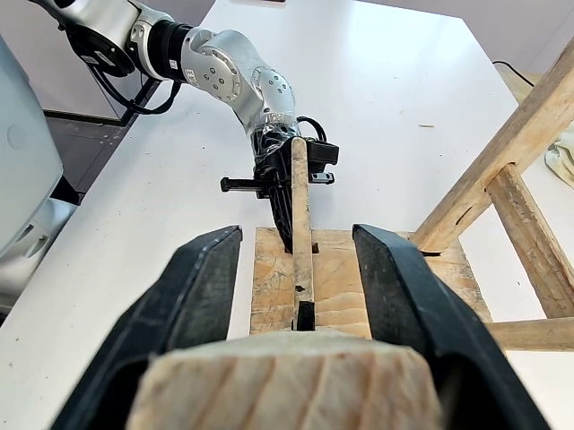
<question>What's the camera's distance to the leg seen at column 287, row 394, in m? Digits only.</question>
<answer>0.049</answer>
<question>Range to point column 439, row 79, in m? Digits only.</question>
<answer>0.523</answer>
<question>what depth is point column 207, row 197 at
(in m) Digits only.</question>
<answer>0.335</answer>
<question>From where the camera sits, does point column 511, row 331 lie nearer than point column 242, row 309? (yes/no)</question>
<answer>yes</answer>
<question>Can you tell how far point column 424, row 124 is from the camera, in m? Digits only.</question>
<answer>0.440</answer>
<question>Give the depth of point column 455, row 213 relative to the camera. (in m) Digits only.</question>
<answer>0.245</answer>
